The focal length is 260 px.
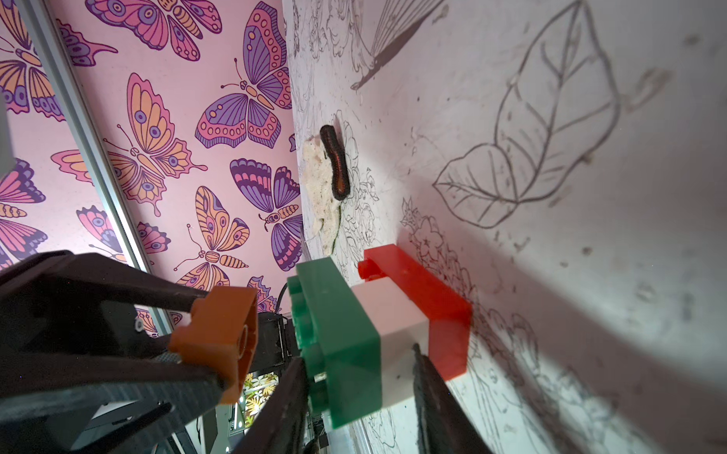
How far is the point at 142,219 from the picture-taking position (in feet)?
1.926

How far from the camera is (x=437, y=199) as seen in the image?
0.363ft

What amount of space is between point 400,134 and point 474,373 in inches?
4.11

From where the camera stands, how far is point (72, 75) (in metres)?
0.444

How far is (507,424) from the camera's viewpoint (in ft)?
0.301

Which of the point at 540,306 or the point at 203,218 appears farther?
the point at 203,218

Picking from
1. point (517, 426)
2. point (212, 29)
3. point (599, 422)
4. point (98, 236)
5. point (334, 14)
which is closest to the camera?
point (599, 422)

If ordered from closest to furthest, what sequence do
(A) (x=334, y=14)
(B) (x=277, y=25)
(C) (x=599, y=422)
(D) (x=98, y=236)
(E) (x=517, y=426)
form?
(C) (x=599, y=422) → (E) (x=517, y=426) → (A) (x=334, y=14) → (B) (x=277, y=25) → (D) (x=98, y=236)

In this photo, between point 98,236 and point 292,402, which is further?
point 98,236

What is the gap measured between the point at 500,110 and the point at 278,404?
0.099 meters

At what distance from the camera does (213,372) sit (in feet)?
0.319

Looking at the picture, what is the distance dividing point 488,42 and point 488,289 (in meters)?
0.072

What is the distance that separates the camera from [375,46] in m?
0.144

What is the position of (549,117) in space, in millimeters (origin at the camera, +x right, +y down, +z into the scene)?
(45, -25, 63)

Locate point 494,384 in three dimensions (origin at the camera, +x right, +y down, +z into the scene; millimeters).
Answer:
(47, 52, 95)

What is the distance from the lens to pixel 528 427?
83 mm

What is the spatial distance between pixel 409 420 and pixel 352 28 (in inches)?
9.57

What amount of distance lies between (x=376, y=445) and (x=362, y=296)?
0.236 metres

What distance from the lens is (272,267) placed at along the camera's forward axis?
29.60 inches

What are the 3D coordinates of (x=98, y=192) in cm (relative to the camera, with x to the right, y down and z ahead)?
(-52.9, -6.4, 51.7)

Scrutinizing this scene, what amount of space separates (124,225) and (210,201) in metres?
0.169

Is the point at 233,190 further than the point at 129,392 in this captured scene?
Yes

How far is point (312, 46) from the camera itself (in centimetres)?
28.8
